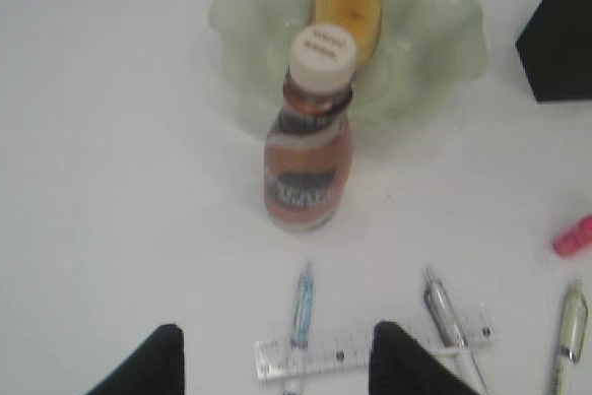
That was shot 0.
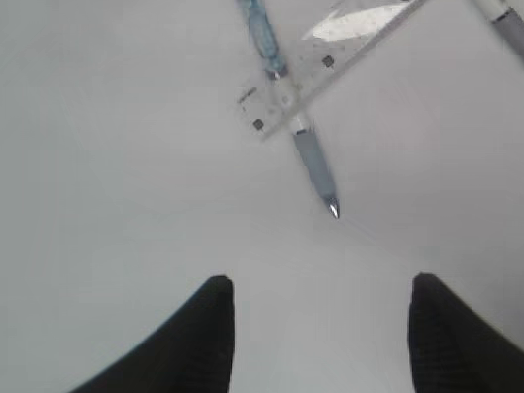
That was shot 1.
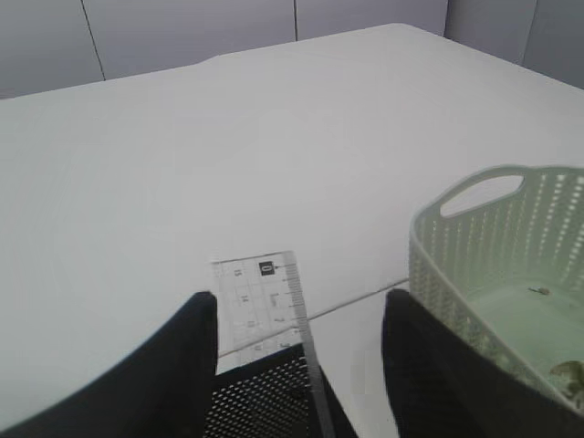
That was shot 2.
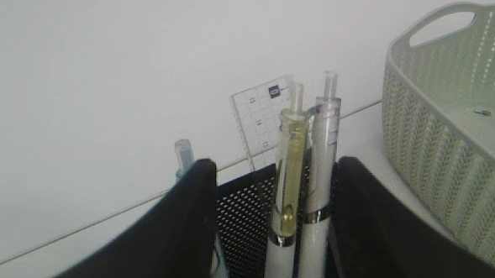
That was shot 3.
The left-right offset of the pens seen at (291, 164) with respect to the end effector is 0.6 cm to the right.
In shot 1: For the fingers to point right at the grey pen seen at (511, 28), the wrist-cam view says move up.
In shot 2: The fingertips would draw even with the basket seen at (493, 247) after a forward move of 18.2 cm.
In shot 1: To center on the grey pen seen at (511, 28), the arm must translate right.
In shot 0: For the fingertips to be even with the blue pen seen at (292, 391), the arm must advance 16.0 cm.
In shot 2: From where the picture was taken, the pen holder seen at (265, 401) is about 17.9 cm away.
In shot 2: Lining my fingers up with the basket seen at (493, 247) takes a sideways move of 13.5 cm to the right.
